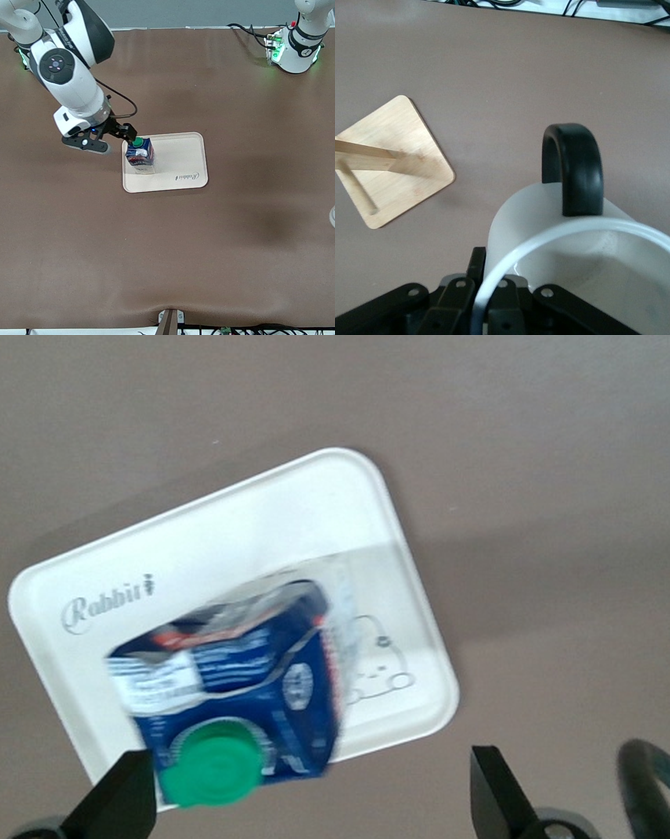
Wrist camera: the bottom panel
left or right to line up w/ the carton at <249, 690>? Format: JSON

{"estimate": "left"}

In the wrist-mounted camera's frame, is an up or a down shift needed to point at the carton at <249, 690>? Format: JSON

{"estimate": "up"}

Quick check: fingertips to the carton at <249, 690>, along the approach axis, how far? [inches] Format: JSON

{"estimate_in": 1.0}

